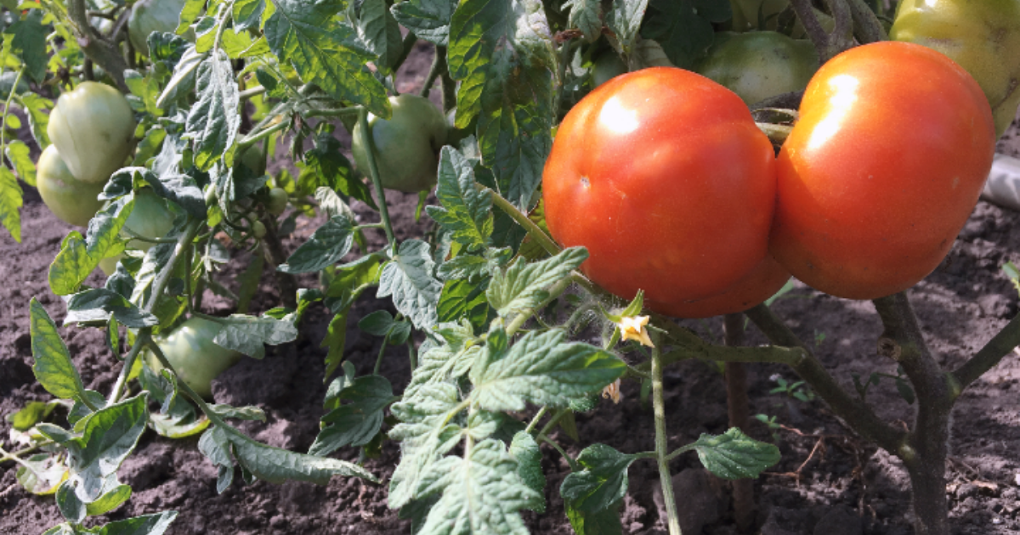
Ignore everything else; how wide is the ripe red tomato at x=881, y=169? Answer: around 8.8 centimetres
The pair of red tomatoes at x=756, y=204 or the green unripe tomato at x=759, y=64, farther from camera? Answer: the green unripe tomato
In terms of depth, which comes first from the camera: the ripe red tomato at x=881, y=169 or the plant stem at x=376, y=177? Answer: the ripe red tomato
